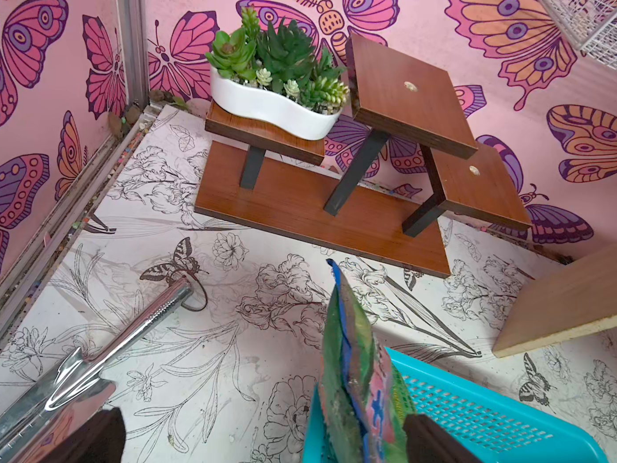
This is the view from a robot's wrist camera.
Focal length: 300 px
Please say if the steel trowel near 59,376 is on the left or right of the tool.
My answer: left.
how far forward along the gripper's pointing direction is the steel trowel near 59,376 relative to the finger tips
Approximately 16.4 centimetres.
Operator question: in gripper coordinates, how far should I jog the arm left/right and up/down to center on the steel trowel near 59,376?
Move 21.3 centimetres left and 15.3 centimetres down.
